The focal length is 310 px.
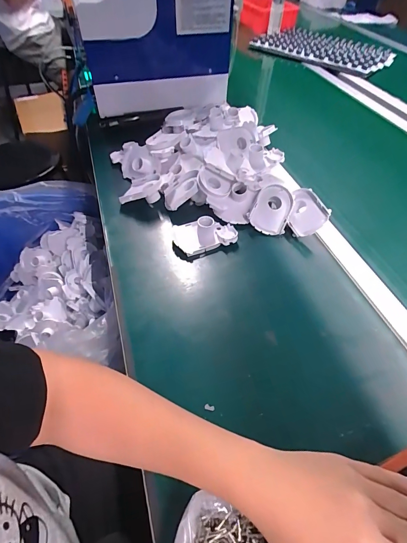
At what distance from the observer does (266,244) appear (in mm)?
521

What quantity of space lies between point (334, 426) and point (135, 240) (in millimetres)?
381

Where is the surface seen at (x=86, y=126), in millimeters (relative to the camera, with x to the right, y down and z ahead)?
(-284, -352, 758)

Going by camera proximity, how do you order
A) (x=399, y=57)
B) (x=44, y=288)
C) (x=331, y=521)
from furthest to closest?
(x=399, y=57) → (x=44, y=288) → (x=331, y=521)

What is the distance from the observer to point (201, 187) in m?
0.527

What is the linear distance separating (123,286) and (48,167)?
0.914m

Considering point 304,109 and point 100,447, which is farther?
point 304,109

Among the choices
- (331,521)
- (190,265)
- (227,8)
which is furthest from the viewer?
(227,8)

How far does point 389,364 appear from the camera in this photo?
0.390 meters

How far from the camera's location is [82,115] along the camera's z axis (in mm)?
808

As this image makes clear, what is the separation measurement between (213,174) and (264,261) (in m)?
0.172

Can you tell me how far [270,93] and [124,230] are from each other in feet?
3.484

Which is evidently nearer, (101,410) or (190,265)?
(101,410)

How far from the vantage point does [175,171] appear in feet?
1.889

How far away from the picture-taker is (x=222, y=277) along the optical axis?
18.77 inches

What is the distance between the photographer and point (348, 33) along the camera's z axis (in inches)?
45.67

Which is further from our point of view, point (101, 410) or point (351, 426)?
point (351, 426)

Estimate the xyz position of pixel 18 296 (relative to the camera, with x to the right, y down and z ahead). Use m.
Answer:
(-0.488, 0.067, 0.824)

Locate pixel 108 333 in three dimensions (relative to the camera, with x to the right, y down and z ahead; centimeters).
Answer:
(-15.4, 10.1, 50.7)

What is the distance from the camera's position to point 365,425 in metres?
0.346

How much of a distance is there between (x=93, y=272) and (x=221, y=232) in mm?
337

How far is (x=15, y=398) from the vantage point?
240 millimetres

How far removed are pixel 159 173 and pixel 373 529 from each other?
54.1cm
